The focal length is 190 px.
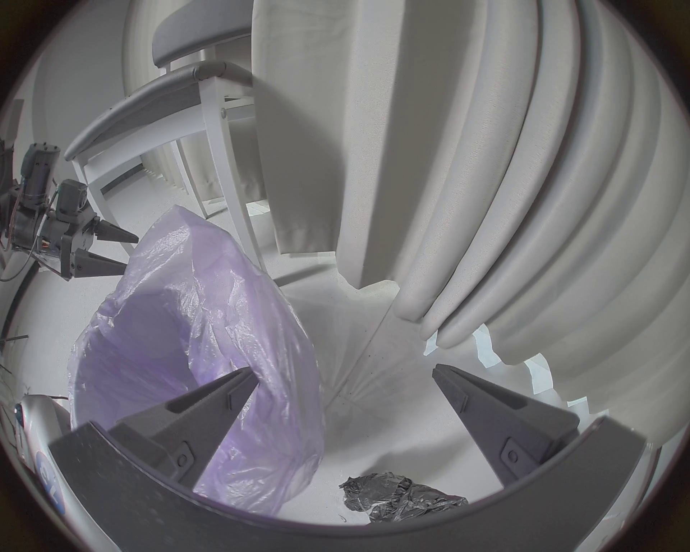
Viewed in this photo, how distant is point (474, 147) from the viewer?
0.14 metres

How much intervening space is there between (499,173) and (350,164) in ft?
0.71

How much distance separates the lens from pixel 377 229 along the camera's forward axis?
12.06 inches

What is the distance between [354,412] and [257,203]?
0.75 meters

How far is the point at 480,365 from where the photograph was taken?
13.19 inches

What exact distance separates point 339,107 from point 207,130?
0.691 ft

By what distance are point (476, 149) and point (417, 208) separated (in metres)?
0.15

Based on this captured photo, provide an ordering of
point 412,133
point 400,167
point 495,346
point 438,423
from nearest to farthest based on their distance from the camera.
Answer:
point 412,133 < point 400,167 < point 438,423 < point 495,346

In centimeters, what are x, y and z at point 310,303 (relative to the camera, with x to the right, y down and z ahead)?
(-7.9, 6.3, 42.3)

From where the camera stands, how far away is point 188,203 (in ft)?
2.31

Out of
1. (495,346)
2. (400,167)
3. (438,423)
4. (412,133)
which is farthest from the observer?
(495,346)

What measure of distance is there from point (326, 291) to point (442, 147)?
0.37m

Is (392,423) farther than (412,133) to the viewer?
Yes

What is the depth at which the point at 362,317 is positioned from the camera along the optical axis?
0.41m

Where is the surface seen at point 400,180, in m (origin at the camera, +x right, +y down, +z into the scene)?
(0.080, -0.137, 0.242)

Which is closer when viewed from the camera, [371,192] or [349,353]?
[371,192]

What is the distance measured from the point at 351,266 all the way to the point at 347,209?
120 millimetres

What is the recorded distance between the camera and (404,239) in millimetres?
344

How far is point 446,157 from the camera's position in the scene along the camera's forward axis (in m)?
0.21

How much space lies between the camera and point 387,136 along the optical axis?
19.0cm

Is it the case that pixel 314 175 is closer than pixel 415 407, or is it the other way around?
pixel 415 407

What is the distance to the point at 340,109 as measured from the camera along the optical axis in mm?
249

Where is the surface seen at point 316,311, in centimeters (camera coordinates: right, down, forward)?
(-6.2, 7.9, 41.0)
